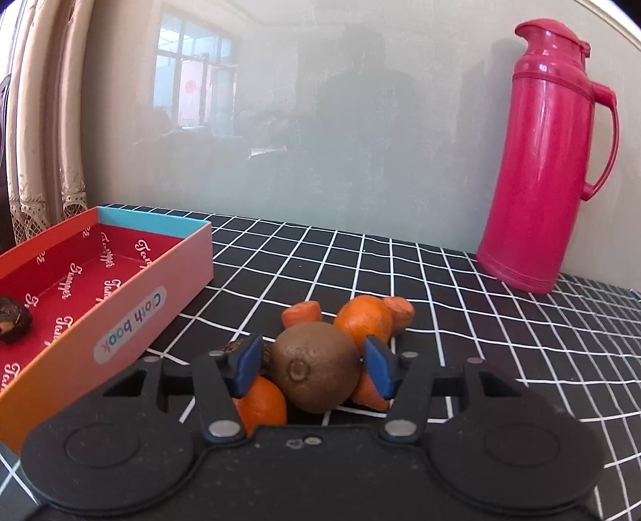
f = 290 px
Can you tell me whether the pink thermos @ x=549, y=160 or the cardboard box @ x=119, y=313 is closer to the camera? cardboard box
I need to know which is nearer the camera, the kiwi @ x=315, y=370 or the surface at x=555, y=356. kiwi @ x=315, y=370
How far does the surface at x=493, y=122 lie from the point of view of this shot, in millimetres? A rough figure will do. 331
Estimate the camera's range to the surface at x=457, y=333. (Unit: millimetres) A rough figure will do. 227
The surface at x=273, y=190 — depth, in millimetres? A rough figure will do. 445
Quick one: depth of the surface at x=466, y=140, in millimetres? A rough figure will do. 354
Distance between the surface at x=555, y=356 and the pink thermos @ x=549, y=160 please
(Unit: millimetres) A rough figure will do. 219
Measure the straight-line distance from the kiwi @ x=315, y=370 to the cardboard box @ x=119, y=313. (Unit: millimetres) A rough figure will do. 114
